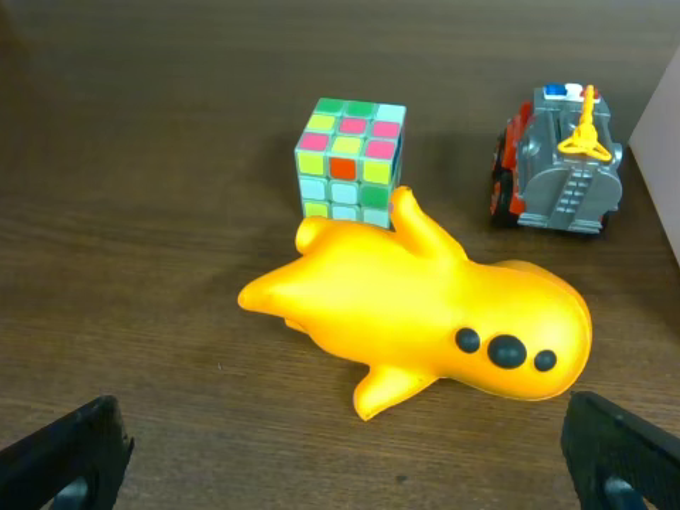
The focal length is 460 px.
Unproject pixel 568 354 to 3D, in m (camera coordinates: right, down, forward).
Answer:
(0.087, 0.038, 0.172)

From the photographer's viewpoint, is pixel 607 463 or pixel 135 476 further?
pixel 135 476

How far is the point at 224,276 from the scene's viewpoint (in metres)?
0.271

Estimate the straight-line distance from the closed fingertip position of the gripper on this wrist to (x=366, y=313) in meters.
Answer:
0.098

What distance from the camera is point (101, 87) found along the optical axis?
1.380ft

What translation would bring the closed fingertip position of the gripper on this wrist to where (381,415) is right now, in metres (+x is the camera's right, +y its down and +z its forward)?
(0.018, 0.041, 0.118)

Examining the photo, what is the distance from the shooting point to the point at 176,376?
23.1 cm

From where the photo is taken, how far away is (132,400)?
8.83 inches

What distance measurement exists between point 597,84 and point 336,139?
0.890ft

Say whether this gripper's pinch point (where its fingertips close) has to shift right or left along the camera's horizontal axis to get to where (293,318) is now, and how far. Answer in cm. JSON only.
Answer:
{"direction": "left", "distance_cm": 2.1}

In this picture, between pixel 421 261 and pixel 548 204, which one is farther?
pixel 548 204

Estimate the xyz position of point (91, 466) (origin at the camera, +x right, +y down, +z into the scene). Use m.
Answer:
(-0.045, 0.038, 0.083)

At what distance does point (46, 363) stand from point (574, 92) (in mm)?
320

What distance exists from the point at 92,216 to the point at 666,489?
1.083 ft

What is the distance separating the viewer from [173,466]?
203 millimetres

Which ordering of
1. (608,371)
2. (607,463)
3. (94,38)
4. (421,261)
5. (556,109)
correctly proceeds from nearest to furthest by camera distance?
(607,463) → (421,261) → (608,371) → (556,109) → (94,38)

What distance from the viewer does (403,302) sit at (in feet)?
0.617

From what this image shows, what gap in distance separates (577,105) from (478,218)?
0.085 meters

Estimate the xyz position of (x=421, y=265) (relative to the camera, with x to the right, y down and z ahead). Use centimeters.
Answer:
(3.4, 0.4, 19.1)

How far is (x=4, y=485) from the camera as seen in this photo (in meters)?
0.064

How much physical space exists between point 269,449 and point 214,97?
0.307 metres

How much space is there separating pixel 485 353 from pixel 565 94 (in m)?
0.167

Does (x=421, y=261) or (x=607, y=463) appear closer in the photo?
(x=607, y=463)

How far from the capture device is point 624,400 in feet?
0.697

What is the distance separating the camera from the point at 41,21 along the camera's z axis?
1.695 feet

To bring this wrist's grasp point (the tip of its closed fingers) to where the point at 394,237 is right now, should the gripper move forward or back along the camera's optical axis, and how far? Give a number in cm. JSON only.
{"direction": "forward", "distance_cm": 10.6}

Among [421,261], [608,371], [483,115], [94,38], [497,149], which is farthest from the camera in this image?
[94,38]
